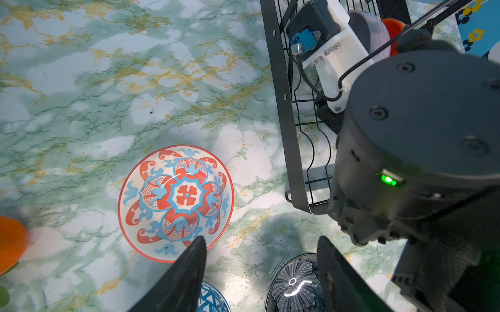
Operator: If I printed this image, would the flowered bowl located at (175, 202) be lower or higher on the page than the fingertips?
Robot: Higher
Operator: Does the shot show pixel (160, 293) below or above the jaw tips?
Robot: Below
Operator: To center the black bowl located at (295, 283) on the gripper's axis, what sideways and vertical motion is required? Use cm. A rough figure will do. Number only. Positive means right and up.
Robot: [6, -20]
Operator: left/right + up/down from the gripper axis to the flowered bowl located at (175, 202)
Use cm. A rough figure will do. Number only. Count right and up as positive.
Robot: [-12, -9]
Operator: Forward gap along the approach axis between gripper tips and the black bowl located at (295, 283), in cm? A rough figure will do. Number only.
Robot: 9
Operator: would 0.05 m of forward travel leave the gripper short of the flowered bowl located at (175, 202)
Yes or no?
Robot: Yes
